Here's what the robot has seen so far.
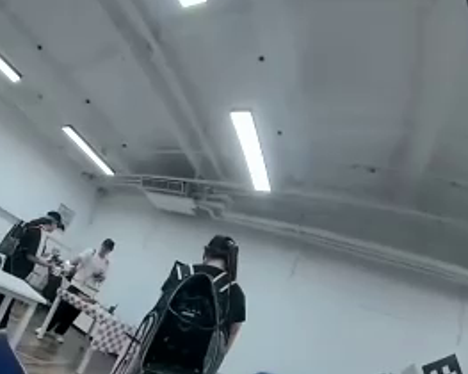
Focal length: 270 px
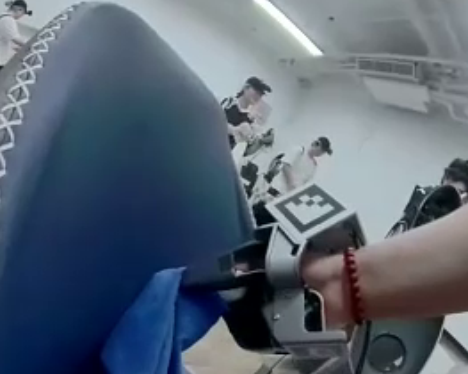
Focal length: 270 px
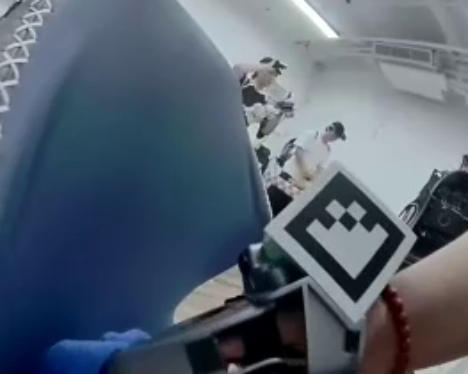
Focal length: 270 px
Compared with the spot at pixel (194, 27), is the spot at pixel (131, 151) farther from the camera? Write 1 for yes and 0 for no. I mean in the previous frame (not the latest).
0
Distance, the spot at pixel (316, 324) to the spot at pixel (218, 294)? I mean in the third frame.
158 centimeters
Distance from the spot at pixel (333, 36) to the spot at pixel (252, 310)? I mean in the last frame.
441 centimeters
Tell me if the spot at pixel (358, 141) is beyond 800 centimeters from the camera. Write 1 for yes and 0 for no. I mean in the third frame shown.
0
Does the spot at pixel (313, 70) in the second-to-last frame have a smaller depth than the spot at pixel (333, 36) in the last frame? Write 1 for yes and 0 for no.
0
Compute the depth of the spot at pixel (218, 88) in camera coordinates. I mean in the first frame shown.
332 centimeters
